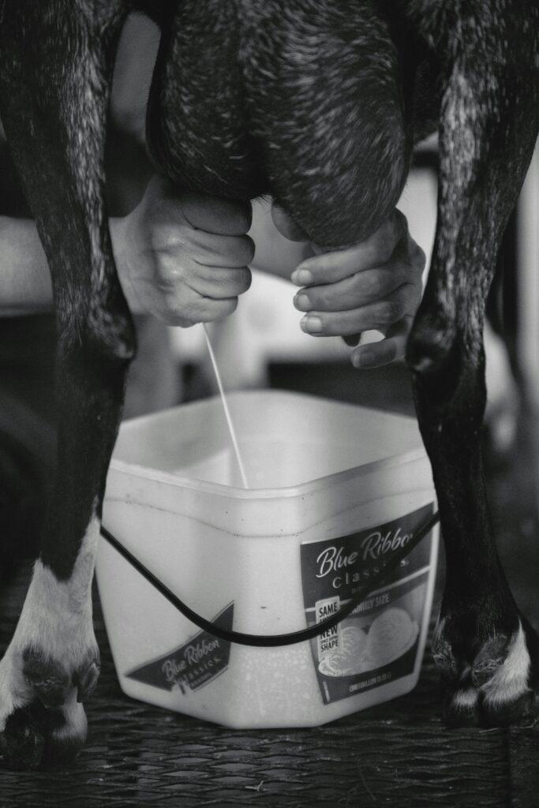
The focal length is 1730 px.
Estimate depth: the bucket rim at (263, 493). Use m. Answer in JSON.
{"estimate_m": 1.049}
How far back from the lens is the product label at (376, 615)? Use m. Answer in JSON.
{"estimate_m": 1.104}
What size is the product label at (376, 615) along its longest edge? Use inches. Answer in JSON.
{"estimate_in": 4.5}
